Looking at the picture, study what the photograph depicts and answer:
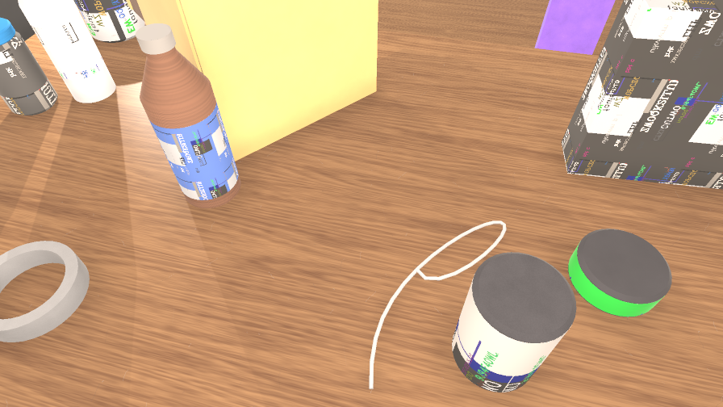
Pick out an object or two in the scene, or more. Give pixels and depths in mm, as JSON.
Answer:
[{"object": "bottle", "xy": [186, 120], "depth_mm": 427}, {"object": "can", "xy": [511, 320], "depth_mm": 309}]

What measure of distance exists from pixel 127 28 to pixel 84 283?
495 mm

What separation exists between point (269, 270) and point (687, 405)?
394 mm

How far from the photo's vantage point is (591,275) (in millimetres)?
420

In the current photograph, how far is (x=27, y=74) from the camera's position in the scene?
59.8 cm

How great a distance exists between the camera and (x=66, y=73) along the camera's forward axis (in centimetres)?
61.6

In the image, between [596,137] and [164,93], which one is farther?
[596,137]

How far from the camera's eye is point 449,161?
0.570 m

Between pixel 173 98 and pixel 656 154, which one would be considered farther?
pixel 656 154

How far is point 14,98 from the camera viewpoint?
60.6 centimetres

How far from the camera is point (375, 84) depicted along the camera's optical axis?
0.657 m

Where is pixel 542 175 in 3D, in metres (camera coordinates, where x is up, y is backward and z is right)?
(0.034, -0.552, 0.224)

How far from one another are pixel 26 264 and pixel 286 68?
1.145 feet

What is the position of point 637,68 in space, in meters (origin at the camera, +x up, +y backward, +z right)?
(0.132, -0.438, 0.271)

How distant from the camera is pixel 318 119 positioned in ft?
2.050

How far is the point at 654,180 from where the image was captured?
540mm

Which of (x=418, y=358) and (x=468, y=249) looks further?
(x=468, y=249)

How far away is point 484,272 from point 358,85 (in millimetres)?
384
